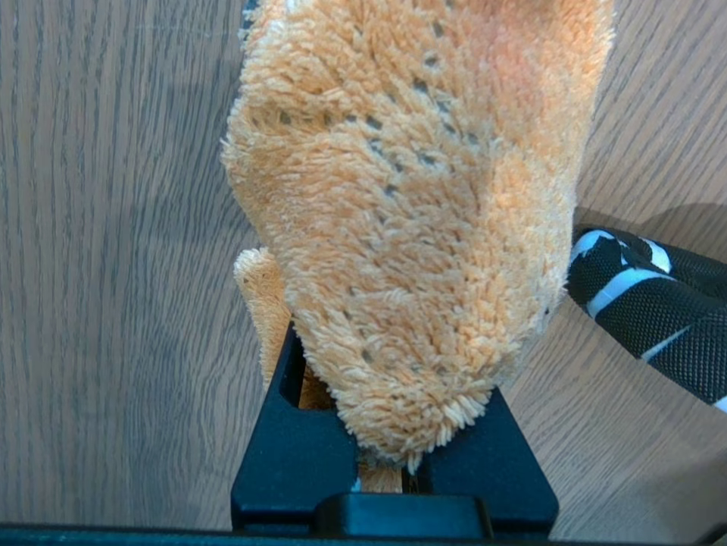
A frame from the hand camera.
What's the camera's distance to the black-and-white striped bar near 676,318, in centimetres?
Around 19.7 cm.
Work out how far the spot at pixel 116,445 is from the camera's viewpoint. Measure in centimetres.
It's 34.3 cm away.
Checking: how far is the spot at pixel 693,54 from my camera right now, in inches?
Approximately 8.9 in.
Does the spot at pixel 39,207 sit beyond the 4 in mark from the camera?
yes
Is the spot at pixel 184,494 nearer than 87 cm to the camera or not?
yes
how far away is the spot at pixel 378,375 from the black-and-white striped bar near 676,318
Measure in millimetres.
Somewhere around 168 mm.
